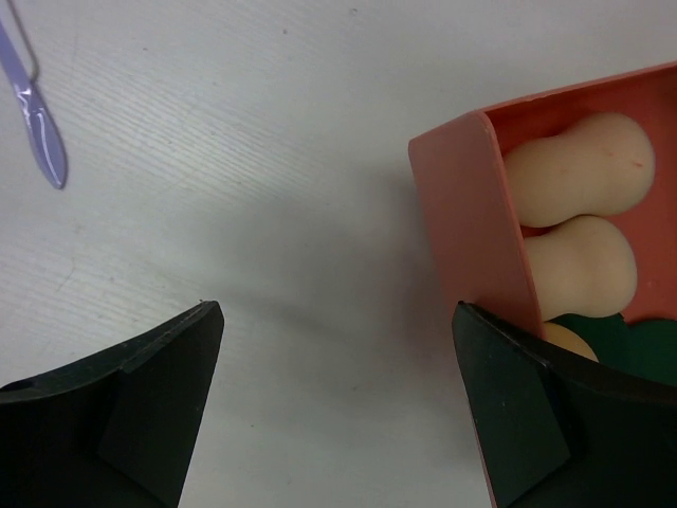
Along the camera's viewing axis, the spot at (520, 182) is 0.14 meters out.
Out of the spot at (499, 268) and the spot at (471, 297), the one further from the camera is the spot at (471, 297).
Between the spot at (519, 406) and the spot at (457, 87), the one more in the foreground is the spot at (519, 406).
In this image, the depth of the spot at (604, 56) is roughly 0.25 meters.
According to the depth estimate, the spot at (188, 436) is 0.12 meters from the camera.
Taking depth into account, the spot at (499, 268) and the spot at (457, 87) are 0.15 meters apart.
